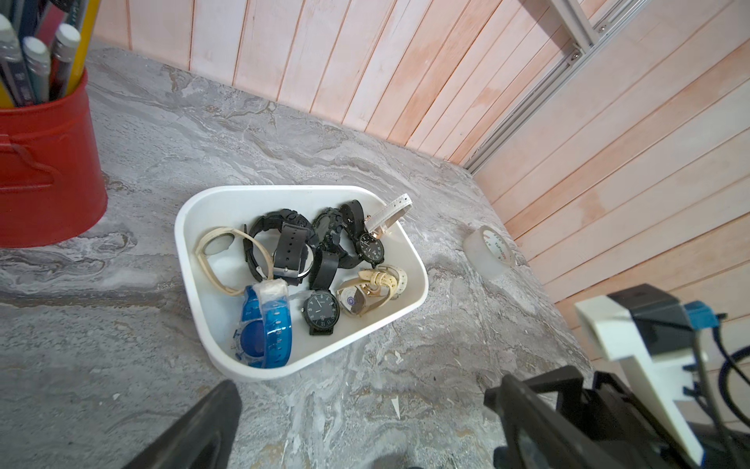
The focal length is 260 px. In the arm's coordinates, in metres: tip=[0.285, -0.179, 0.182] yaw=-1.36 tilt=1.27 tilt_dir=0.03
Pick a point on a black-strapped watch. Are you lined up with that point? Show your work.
Black-strapped watch: pixel (295, 246)
Going straight down, the gripper lands at: (259, 449)
Gap right in the image ≈ -0.022 m, after correcting for the viewing angle (in raw pixels, the point is right of the landing spot)
Gap up in the image ≈ 0.120 m
Image right, in the arm's axes = (cos(yaw), sin(yaw)) = (cos(-1.36), sin(-1.36)) = (0.209, -0.978)
Image up, in the arm's axes = (-sin(yaw), cos(yaw)) = (0.978, 0.209)
Move = gap right · image right + gap up · image up = -0.022 · (0.209, -0.978) + 0.120 · (0.978, 0.209) = (0.113, 0.047) m
New position = tip + move = (0.285, -0.179) + (0.113, 0.047) = (0.398, -0.132) m
Distance to move = √(0.113² + 0.047²) = 0.122 m
Lined up (within 0.02 m)? 0.122 ≥ 0.02, so no
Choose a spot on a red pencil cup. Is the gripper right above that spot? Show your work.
Red pencil cup: pixel (61, 137)
Going straight down, the gripper lands at: (259, 449)
Gap right in the image ≈ -0.178 m
Gap up in the image ≈ 0.126 m
Image right, in the arm's axes = (cos(yaw), sin(yaw)) = (cos(-1.36), sin(-1.36)) = (0.209, -0.978)
Image up, in the arm's axes = (-sin(yaw), cos(yaw)) = (0.978, 0.209)
Move = gap right · image right + gap up · image up = -0.178 · (0.209, -0.978) + 0.126 · (0.978, 0.209) = (0.086, 0.200) m
New position = tip + move = (0.285, -0.179) + (0.086, 0.200) = (0.371, 0.021) m
Distance to move = √(0.086² + 0.200²) = 0.218 m
Lined up (within 0.02 m)? 0.218 ≥ 0.02, so no
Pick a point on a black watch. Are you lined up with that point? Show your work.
Black watch: pixel (321, 305)
Going straight down, the gripper lands at: (259, 449)
Gap right in the image ≈ 0.029 m
Gap up in the image ≈ 0.115 m
Image right, in the arm's axes = (cos(yaw), sin(yaw)) = (cos(-1.36), sin(-1.36)) = (0.209, -0.978)
Image up, in the arm's axes = (-sin(yaw), cos(yaw)) = (0.978, 0.209)
Move = gap right · image right + gap up · image up = 0.029 · (0.209, -0.978) + 0.115 · (0.978, 0.209) = (0.119, -0.004) m
New position = tip + move = (0.285, -0.179) + (0.119, -0.004) = (0.404, -0.183) m
Distance to move = √(0.119² + (-0.004)²) = 0.119 m
Lined up (within 0.02 m)? 0.119 ≥ 0.02, so no
